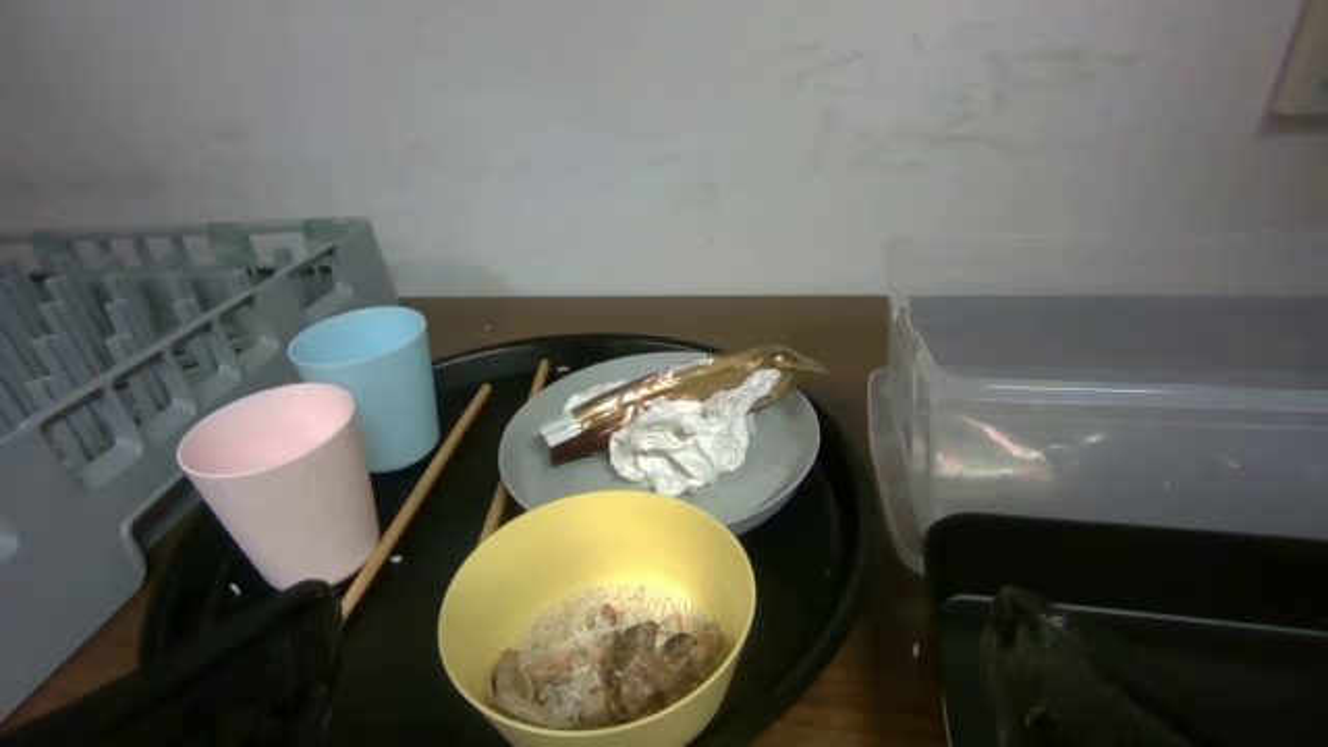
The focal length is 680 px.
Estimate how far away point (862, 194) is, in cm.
57.6
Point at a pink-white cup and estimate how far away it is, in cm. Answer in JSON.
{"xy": [245, 449], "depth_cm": 33.4}
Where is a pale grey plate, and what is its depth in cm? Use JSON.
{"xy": [750, 490], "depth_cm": 37.3}
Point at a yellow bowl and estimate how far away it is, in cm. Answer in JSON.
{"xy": [619, 536], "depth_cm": 30.7}
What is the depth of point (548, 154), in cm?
60.1
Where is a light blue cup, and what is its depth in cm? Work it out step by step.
Location: (362, 335)
Opposite edges: (354, 312), (375, 472)
Size in pixels = sqrt((375 - 354)**2 + (472 - 312)**2) = 161 px
Physical size ~ 10.2 cm
Depth = focal length * physical size / size in pixels = 680 * 10.2 / 161 = 43.1 cm
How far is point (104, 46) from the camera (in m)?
0.617
